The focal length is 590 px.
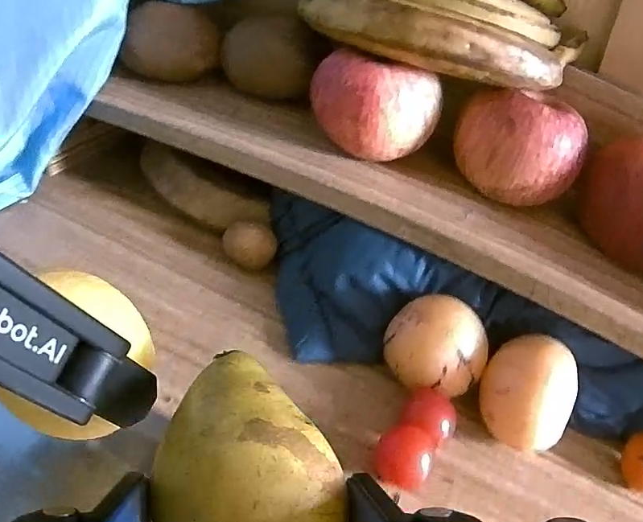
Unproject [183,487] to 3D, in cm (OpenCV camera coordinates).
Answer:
(-2.9, 4.8, 12.0)

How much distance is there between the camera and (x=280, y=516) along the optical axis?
0.114m

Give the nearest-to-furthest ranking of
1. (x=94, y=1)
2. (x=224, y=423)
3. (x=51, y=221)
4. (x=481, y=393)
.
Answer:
1. (x=224, y=423)
2. (x=481, y=393)
3. (x=94, y=1)
4. (x=51, y=221)

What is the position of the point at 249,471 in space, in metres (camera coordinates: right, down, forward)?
(-0.014, 0.043, 0.117)

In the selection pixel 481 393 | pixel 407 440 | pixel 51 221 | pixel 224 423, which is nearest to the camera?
pixel 224 423

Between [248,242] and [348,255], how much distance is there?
0.202 ft

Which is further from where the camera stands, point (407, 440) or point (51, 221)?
point (51, 221)

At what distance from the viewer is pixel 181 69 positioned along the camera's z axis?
1.118ft

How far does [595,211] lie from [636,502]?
0.145m

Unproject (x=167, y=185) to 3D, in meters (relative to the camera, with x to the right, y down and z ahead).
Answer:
(-0.091, -0.047, 0.353)

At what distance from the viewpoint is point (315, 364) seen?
0.937ft

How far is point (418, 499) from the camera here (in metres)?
0.236

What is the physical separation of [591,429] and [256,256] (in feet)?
0.654

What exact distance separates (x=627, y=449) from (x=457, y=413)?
91 millimetres

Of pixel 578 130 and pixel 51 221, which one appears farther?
pixel 51 221

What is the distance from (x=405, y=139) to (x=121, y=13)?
0.557 feet

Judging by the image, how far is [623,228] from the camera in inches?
10.55

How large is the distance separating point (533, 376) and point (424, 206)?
9.5cm

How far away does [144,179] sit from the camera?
1.261 ft

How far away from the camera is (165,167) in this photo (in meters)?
0.356

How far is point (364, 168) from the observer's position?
0.306 m

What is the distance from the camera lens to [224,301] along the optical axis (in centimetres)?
30.9

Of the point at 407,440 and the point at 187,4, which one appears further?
the point at 187,4
